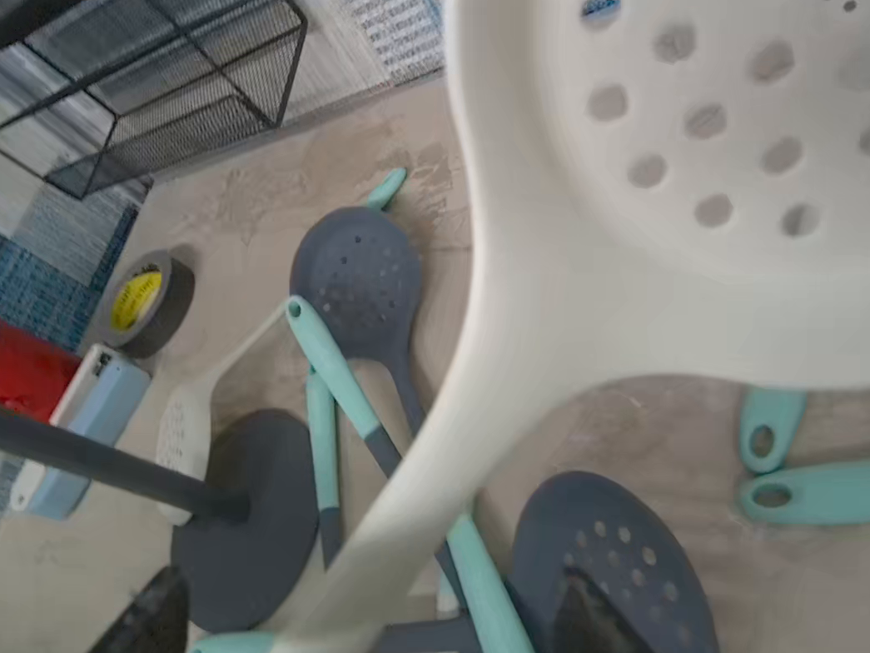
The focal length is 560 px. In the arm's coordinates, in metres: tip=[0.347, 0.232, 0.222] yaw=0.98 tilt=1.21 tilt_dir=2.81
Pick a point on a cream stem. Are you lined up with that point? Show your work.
Cream stem: at (412, 513)
Spot straight below the gripper: (375, 609)
Error right in the image: about 0.017 m
Error up in the image: about 0.008 m
Image right, in the arm's axes = (cos(yaw), sin(yaw)) = (cos(0.98), sin(0.98)) = (0.557, 0.830)
Image up, in the arm's axes = (-sin(yaw), cos(yaw)) = (-0.830, 0.557)
Move = error right * image right + error up * image up = 0.017 * (0.557, 0.830) + 0.008 * (-0.830, 0.557) = (0.003, 0.019) m
Target = tip + move = (0.347, 0.232) + (0.003, 0.019) = (0.350, 0.251) m
Distance to move = sqrt(0.003^2 + 0.019^2) = 0.019 m
Lined up (within 0.02 m)? 0.019 < 0.02, so yes
